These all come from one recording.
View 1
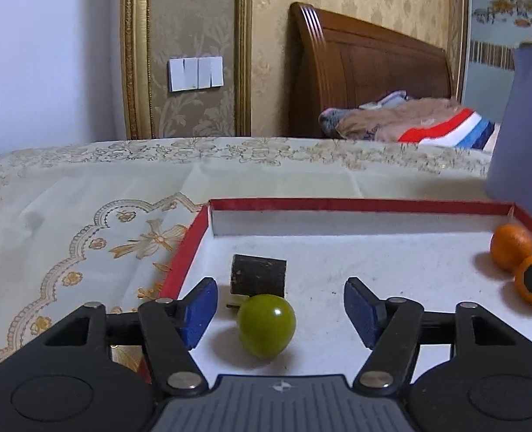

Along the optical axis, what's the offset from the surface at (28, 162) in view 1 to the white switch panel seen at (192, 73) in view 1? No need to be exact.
The white switch panel seen at (192, 73) in view 1 sits deeper in the scene than the surface at (28, 162) in view 1, by 353 millimeters.
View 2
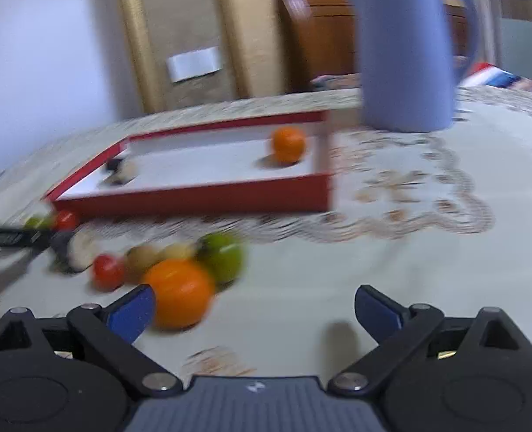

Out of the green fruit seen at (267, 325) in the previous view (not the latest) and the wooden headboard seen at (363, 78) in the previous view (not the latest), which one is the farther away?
In terms of distance to the camera, between the green fruit seen at (267, 325) in the previous view (not the latest) and the wooden headboard seen at (363, 78) in the previous view (not the latest) the larger belongs to the wooden headboard.
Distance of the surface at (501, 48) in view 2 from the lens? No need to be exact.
The scene depth at the surface at (501, 48) in view 2 is 2456 millimeters.
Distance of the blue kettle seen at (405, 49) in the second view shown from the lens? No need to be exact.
The blue kettle seen at (405, 49) in the second view shown appears at a camera distance of 360 millimeters.
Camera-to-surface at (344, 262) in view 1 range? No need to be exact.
The surface at (344, 262) in view 1 has a depth from the camera of 255 millimeters.
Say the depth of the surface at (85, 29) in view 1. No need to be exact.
From where the picture was taken, the surface at (85, 29) in view 1 is about 653 millimeters away.
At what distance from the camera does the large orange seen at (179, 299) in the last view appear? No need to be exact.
The image puts the large orange seen at (179, 299) in the last view at a depth of 172 millimeters.
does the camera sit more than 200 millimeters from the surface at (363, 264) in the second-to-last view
yes
